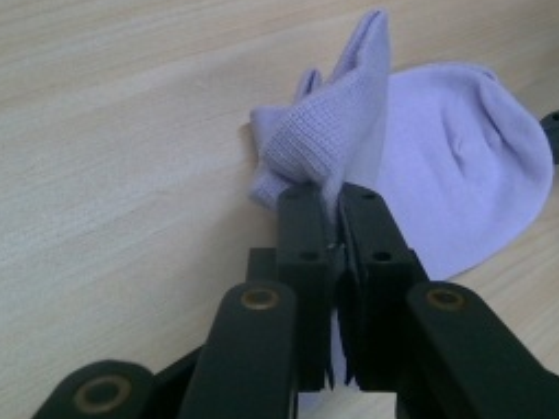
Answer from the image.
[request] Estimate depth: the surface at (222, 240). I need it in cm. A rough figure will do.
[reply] About 16 centimetres from the camera.
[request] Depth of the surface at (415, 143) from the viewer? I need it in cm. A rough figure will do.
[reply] The camera is 19 centimetres from the surface at (415, 143).
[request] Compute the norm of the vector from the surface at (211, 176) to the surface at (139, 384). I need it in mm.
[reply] Around 110 millimetres.
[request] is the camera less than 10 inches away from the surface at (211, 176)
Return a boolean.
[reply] True
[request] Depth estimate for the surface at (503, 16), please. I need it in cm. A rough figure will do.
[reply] Somewhere near 25 centimetres.
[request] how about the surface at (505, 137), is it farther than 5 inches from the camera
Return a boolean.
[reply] True
